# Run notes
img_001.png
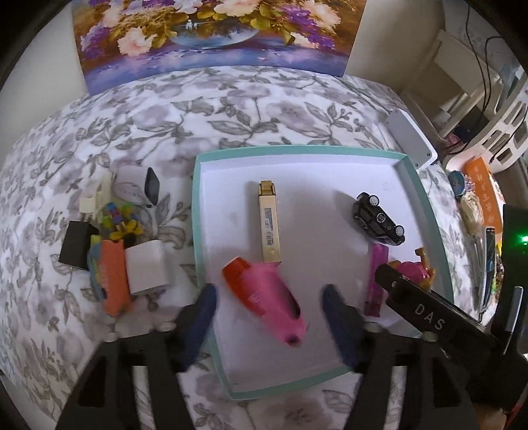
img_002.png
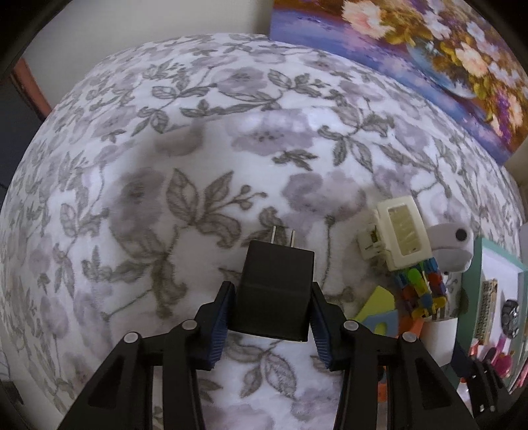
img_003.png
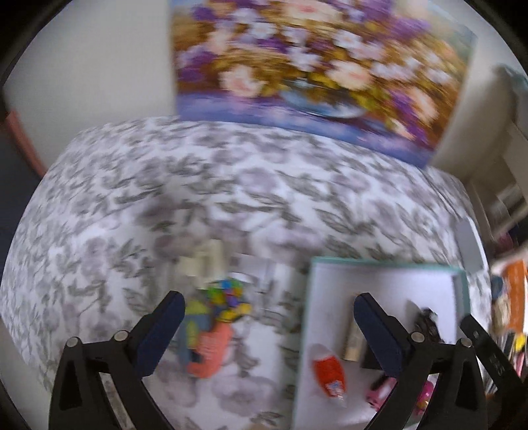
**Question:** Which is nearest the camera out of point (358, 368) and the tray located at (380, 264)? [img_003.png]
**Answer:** point (358, 368)

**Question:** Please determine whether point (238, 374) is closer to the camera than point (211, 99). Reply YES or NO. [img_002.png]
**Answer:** YES

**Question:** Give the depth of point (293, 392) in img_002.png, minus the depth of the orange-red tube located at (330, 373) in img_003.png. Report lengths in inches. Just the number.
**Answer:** -2.2

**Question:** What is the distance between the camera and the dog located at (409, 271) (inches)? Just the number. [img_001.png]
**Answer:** 5.9

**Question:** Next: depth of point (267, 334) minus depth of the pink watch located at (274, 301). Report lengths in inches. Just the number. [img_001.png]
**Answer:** 1.0

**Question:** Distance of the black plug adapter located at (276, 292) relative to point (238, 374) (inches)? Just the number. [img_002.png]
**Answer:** 2.9

